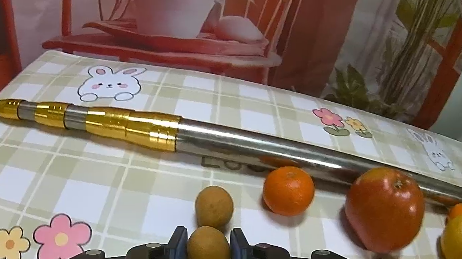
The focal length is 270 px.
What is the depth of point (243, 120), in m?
0.261
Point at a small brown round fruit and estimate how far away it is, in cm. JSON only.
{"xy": [207, 249], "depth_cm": 13.6}
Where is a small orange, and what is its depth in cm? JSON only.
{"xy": [288, 187], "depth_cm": 17.6}
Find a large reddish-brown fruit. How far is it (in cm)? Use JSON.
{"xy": [385, 201], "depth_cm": 15.4}
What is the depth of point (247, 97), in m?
0.294
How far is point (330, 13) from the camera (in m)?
0.392
